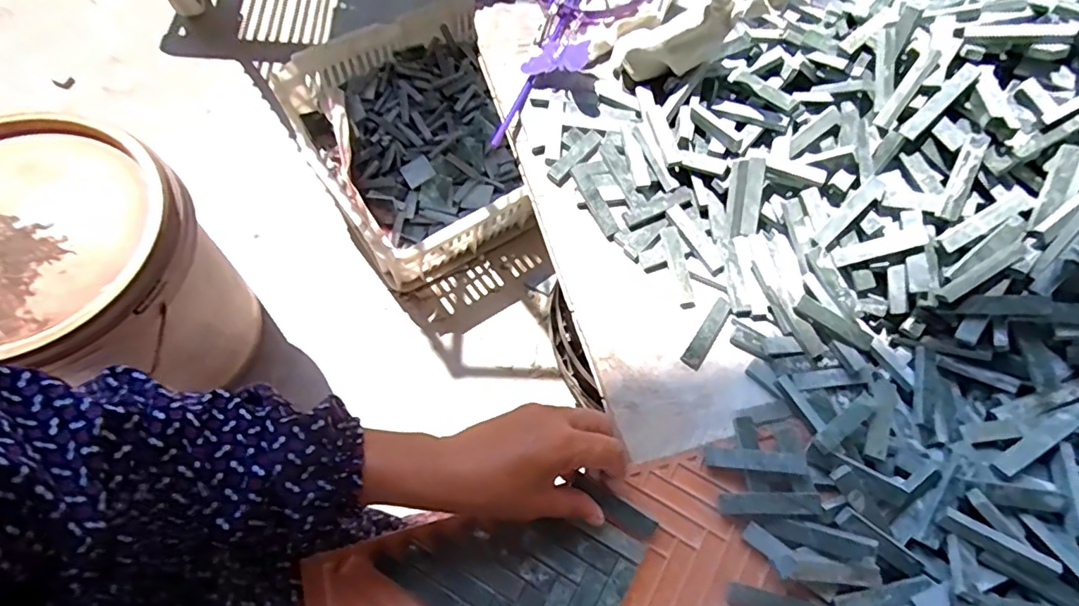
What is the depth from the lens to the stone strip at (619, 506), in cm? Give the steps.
Edges: (572, 478), (652, 536)
Actual size parallel to the image plane: about 6.5 cm
Size in the image = sqrt((652 - 572)^2 + (536 - 478)^2) = 99 px
Focal length: about 560 px
Distance = focal length * actual size / size in the image = 560 * 6.5 / 99 = 36.8 cm
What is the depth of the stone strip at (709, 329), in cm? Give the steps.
Edges: (728, 301), (687, 366)
Actual size parallel to the image plane: about 5.9 cm
Size in the image = sqrt((728 - 687)^2 + (366 - 301)^2) = 77 px
Distance = focal length * actual size / size in the image = 560 * 5.9 / 77 = 42.9 cm
